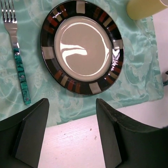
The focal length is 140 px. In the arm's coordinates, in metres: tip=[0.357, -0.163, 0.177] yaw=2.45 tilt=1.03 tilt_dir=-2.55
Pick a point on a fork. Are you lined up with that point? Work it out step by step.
Fork: at (16, 52)
Going straight down, the gripper lands at: (42, 98)
Error right in the picture ≈ -0.055 m
Error up in the picture ≈ 0.092 m
Picture right, in the arm's axes = (cos(yaw), sin(yaw)) = (cos(2.45), sin(2.45)) = (-0.770, 0.638)
Picture up, in the arm's axes = (-sin(yaw), cos(yaw)) = (-0.638, -0.770)
Move = error right * picture right + error up * picture up = -0.055 * (-0.770, 0.638) + 0.092 * (-0.638, -0.770) = (-0.016, -0.106) m
Goal = tip + move = (0.357, -0.163) + (-0.016, -0.106) = (0.341, -0.269) m
Length of the move = sqrt((-0.016)^2 + (-0.106)^2) = 0.107 m
Lined up (within 0.02 m)? 0.107 >= 0.02, so no
